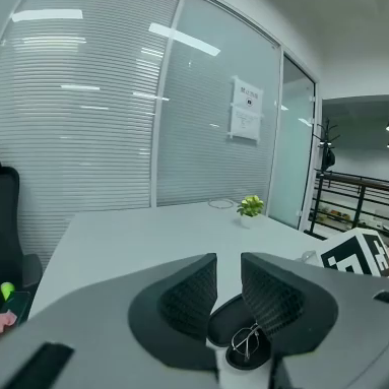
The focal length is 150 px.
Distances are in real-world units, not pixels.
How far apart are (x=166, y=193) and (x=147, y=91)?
61.7cm

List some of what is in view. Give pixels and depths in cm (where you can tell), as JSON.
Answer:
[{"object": "case", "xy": [228, 318], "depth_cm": 25.9}, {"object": "glasses", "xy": [248, 339]}]

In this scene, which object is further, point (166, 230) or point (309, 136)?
point (309, 136)

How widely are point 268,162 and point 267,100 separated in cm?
57.9

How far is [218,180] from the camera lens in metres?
1.11

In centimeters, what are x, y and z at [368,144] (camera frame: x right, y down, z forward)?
(312.3, -86.1, 160.8)

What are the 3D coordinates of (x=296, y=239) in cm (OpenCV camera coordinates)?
(43.3, 21.2, 56.8)

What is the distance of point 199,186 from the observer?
1054 millimetres

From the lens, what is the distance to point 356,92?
1.05 meters

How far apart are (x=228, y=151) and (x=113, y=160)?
753 mm

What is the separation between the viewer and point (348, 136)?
1.91 meters

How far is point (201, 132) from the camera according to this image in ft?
3.15

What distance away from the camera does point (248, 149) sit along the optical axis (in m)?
1.15

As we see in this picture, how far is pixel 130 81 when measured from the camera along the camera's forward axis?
2.332 feet

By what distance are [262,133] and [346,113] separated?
2064 millimetres

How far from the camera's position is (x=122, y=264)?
0.45 meters

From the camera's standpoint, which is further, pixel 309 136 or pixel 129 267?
pixel 309 136

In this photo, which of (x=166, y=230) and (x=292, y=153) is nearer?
(x=166, y=230)
